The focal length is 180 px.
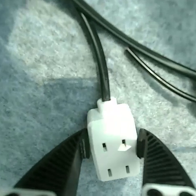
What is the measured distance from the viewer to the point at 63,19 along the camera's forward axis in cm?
9.8

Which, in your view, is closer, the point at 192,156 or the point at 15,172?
the point at 192,156

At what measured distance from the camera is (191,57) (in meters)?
0.10

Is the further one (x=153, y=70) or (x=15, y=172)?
(x=15, y=172)

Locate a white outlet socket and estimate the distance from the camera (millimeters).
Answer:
[112,134], 107 millimeters

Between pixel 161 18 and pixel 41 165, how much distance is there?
0.303 feet

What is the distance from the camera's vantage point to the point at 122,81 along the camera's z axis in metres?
0.11

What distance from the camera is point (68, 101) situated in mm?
121

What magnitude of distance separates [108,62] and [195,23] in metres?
0.05

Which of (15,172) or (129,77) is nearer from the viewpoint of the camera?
(129,77)

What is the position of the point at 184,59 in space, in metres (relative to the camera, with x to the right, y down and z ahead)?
(0.048, -0.022, 0.100)

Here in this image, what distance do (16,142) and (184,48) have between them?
132 millimetres

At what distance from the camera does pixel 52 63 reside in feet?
0.36

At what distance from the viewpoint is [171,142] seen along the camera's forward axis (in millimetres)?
128

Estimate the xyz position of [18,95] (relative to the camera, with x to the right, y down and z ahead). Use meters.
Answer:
(-0.051, -0.002, 0.123)

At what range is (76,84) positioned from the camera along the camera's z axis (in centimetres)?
11.4

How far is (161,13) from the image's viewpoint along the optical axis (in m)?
0.09

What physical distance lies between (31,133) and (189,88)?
0.11 m
